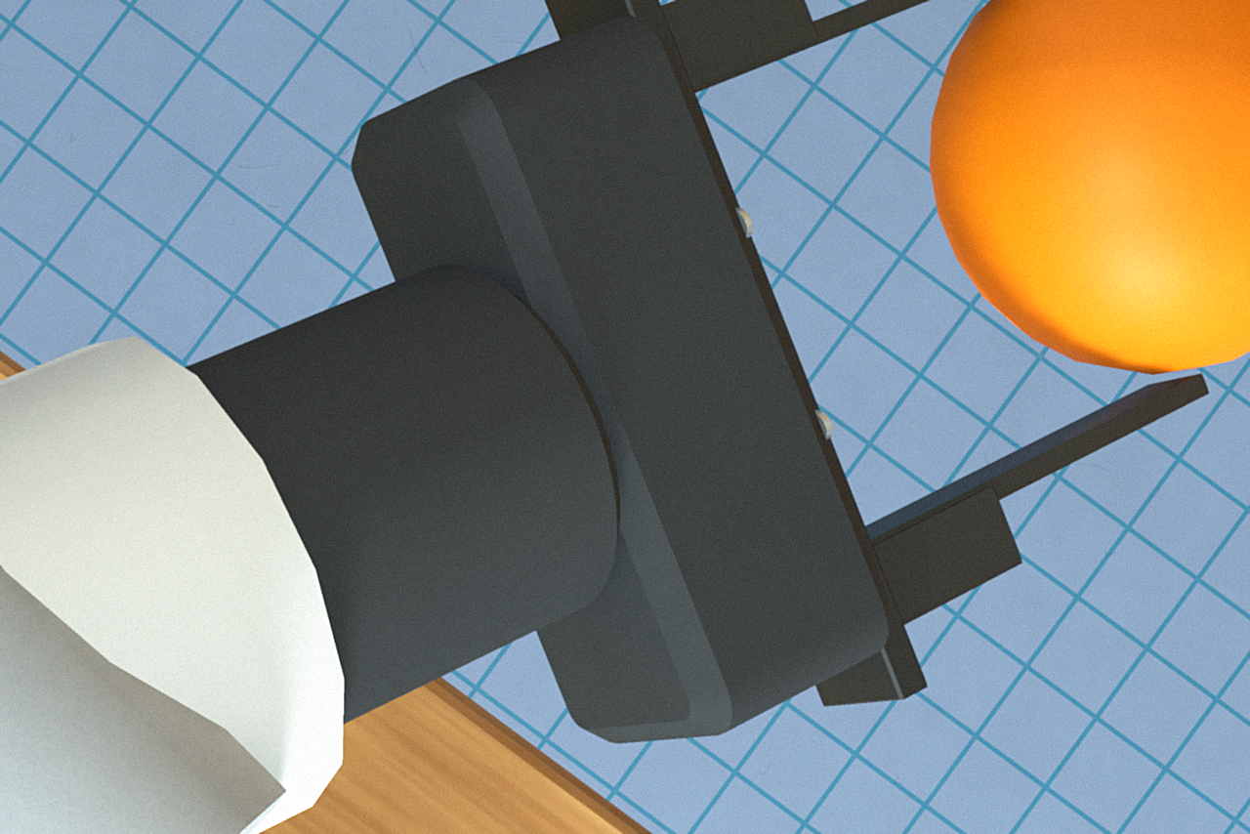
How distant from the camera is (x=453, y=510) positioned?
468 millimetres

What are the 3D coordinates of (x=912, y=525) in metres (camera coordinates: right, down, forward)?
(0.047, 0.018, 0.534)

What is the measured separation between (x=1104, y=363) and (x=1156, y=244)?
0.03 m

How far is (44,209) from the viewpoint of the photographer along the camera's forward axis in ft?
5.40

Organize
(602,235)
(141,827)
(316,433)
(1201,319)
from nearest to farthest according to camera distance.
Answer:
(141,827) < (316,433) < (602,235) < (1201,319)

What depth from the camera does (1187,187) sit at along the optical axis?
1.759ft

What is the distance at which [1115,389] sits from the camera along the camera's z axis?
164.3 centimetres

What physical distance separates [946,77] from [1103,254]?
47 mm

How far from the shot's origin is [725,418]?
0.50m

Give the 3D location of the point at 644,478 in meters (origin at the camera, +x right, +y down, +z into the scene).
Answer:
(0.003, 0.009, 0.491)

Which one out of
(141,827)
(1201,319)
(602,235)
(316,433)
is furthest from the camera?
(1201,319)

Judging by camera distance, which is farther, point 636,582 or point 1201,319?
point 1201,319

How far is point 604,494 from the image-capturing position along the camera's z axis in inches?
19.04

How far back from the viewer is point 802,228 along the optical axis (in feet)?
5.40

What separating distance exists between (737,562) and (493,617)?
0.134 feet

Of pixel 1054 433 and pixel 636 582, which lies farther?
pixel 1054 433

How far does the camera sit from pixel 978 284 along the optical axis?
572 millimetres

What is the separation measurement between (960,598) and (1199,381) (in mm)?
1077

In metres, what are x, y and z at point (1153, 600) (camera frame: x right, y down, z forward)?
(0.263, 0.091, 1.639)

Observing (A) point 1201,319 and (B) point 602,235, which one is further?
(A) point 1201,319

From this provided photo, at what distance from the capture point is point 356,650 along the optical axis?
0.46 m

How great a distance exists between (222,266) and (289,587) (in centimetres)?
121.5

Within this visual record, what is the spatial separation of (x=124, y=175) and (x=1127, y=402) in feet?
3.73
